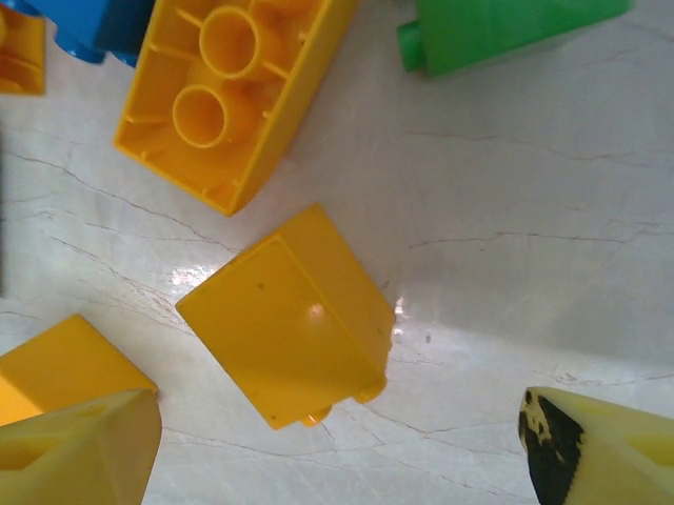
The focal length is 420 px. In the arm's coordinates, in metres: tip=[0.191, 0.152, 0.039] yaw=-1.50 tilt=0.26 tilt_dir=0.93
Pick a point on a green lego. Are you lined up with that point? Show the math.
Green lego: at (455, 34)
Spot straight below the gripper: (338, 409)
Gap right in the picture ≈ 0.020 m
Gap up in the picture ≈ 0.076 m
Picture right, in the arm's axes = (cos(yaw), sin(yaw)) = (cos(-1.50), sin(-1.50)) = (0.071, -0.997)
Picture up, in the arm's axes = (-sin(yaw), cos(yaw)) = (0.997, 0.071)
Move = gap right × picture right + gap up × picture up = 0.020 × (0.071, -0.997) + 0.076 × (0.997, 0.071) = (0.077, -0.015) m
Goal = tip + move = (0.191, 0.152) + (0.077, -0.015) = (0.268, 0.137) m
Distance to move = √(0.077² + (-0.015)²) = 0.078 m
Lined up (within 0.02 m)? 0.078 ≥ 0.02, so no
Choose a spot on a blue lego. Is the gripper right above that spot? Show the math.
Blue lego: at (97, 28)
Spot straight below the gripper: (338, 409)
Gap right in the picture ≈ -0.044 m
Gap up in the picture ≈ 0.078 m
Picture right, in the arm's axes = (cos(yaw), sin(yaw)) = (cos(-1.50), sin(-1.50)) = (0.071, -0.997)
Picture up, in the arm's axes = (-sin(yaw), cos(yaw)) = (0.997, 0.071)
Move = gap right × picture right + gap up × picture up = -0.044 × (0.071, -0.997) + 0.078 × (0.997, 0.071) = (0.075, 0.049) m
Goal = tip + move = (0.191, 0.152) + (0.075, 0.049) = (0.266, 0.201) m
Distance to move = √(0.075² + 0.049²) = 0.090 m
Lined up (within 0.02 m)? 0.090 ≥ 0.02, so no
